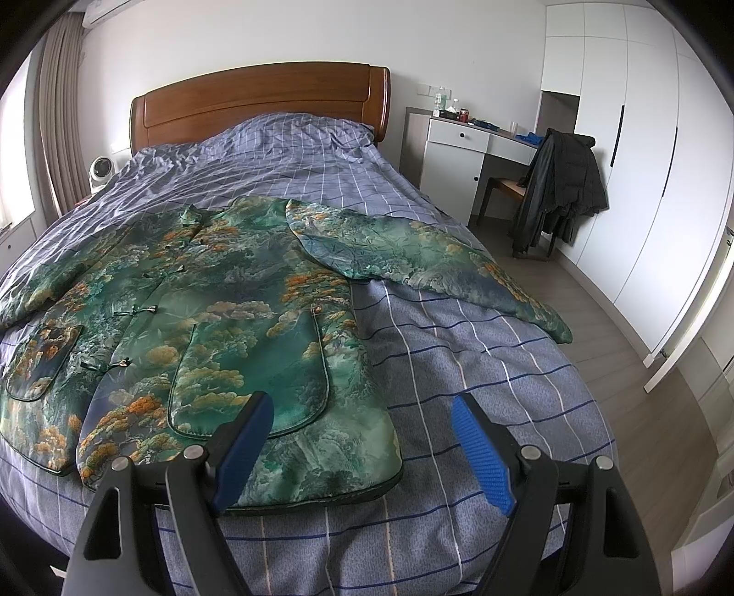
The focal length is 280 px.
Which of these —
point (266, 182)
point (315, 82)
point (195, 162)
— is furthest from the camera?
point (315, 82)

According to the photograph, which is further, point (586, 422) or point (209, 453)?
point (586, 422)

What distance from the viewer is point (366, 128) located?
1.342 metres

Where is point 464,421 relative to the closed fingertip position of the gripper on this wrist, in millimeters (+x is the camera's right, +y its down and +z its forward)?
(39, 5, -29)

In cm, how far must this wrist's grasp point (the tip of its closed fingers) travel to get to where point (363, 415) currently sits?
7.0

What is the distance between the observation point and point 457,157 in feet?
4.802

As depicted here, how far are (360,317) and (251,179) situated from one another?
0.743 meters

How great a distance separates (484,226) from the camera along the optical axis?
6.497 ft

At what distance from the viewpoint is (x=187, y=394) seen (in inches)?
7.55

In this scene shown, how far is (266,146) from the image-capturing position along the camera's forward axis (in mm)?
1163

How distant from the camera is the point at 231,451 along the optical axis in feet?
0.230

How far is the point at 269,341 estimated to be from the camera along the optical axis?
252 mm

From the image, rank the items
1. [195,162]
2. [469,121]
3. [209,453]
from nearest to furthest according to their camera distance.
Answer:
[209,453], [195,162], [469,121]

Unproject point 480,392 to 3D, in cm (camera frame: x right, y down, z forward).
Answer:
(11.1, 7.1, 24.1)

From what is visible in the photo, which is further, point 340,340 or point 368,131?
point 368,131

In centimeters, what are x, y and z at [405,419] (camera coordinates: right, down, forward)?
(3.8, 9.0, 23.3)

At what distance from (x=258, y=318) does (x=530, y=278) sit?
167.1cm

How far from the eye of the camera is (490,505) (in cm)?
16.1

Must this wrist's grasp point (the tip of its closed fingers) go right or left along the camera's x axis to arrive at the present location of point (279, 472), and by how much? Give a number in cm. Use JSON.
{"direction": "left", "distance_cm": 5.3}

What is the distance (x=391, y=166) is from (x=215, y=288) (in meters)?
0.965

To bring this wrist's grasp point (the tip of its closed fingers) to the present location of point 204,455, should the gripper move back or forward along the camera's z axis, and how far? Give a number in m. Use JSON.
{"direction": "back", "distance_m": 0.063}

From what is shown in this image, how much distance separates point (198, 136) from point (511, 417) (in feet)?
6.807

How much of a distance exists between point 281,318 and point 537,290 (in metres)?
1.578

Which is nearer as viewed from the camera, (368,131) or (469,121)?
(368,131)

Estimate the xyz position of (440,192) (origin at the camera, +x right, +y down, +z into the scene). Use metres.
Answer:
(0.492, -0.778, 1.604)

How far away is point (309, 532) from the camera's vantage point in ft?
0.517

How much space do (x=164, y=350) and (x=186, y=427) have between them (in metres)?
0.101
